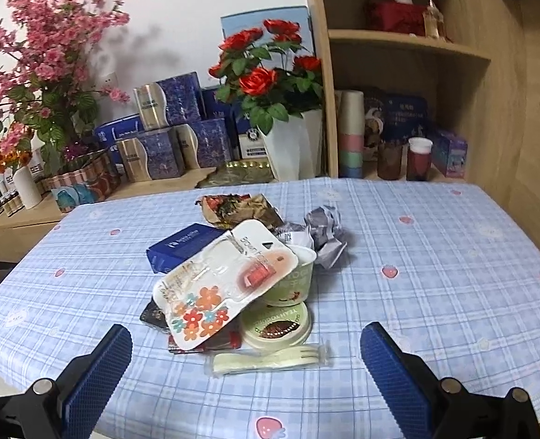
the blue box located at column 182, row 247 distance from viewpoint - 40 cm
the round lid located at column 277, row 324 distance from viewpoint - 31 cm
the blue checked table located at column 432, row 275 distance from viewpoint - 37 cm
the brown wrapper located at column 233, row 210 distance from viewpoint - 45 cm
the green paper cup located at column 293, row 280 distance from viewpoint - 32 cm
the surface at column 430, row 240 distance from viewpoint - 44 cm
